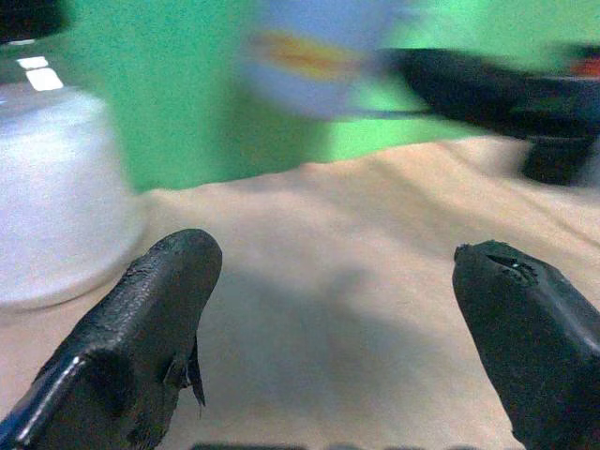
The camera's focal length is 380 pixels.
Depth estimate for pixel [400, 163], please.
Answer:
Judging by eye, pixel [400, 163] is 36.6 cm from the camera.
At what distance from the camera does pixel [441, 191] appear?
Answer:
Seen from the camera, pixel [441, 191] lies at a depth of 33.5 cm.
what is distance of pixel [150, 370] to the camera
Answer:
The camera's distance to pixel [150, 370] comes out to 6.5 cm.
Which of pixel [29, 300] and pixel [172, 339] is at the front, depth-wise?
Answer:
Of the two, pixel [29, 300] and pixel [172, 339], the one nearest the camera is pixel [172, 339].
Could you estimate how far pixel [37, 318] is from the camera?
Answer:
The camera is separated from pixel [37, 318] by 21.3 cm.
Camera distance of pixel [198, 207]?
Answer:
The range from the camera to pixel [198, 207] is 29.1 cm.
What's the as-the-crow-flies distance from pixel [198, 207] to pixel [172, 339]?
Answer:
The 3D distance between pixel [198, 207] and pixel [172, 339] comes to 22.8 cm.
